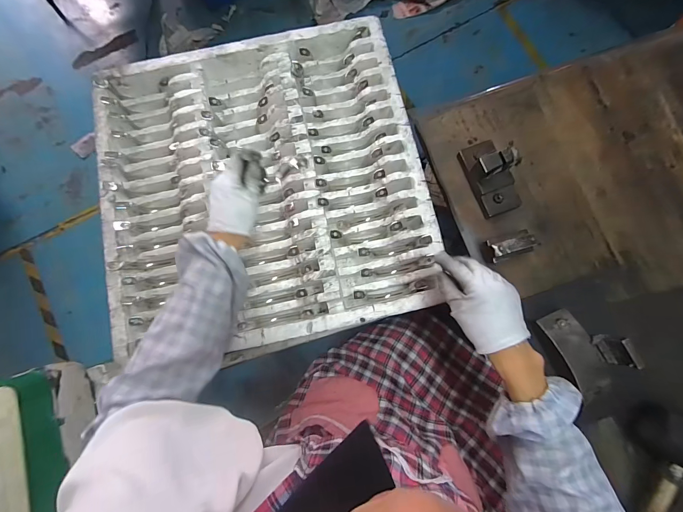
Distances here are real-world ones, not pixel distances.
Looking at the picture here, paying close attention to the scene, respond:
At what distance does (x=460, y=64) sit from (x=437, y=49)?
0.12 m

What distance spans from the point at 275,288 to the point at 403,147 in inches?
12.85

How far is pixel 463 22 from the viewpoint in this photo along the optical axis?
1.44m

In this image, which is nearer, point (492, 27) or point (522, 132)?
point (522, 132)

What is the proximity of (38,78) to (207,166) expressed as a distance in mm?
1566

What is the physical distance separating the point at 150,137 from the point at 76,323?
1.13 meters

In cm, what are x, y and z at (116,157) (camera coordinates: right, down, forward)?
(-40.1, -17.4, 56.5)

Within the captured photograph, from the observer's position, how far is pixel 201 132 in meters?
0.56

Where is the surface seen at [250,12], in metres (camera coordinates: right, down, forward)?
(-0.426, -1.147, 1.494)

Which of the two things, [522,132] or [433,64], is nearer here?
[522,132]

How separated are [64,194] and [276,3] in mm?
1301

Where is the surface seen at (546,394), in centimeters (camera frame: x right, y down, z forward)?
(23.0, 15.6, 35.6)

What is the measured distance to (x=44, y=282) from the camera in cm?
130.1

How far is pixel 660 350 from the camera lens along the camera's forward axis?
531 millimetres

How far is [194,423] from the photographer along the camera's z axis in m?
0.33

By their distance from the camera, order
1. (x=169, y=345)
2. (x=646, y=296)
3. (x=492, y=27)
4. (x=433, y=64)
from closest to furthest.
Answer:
(x=169, y=345) < (x=646, y=296) < (x=433, y=64) < (x=492, y=27)

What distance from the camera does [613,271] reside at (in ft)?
1.78

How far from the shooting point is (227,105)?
596 mm

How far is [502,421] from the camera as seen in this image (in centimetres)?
36.8

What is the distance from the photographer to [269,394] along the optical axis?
1.28 metres

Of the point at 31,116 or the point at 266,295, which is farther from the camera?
the point at 31,116

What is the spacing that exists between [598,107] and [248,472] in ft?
2.60

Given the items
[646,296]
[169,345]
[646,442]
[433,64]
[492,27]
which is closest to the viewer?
[169,345]
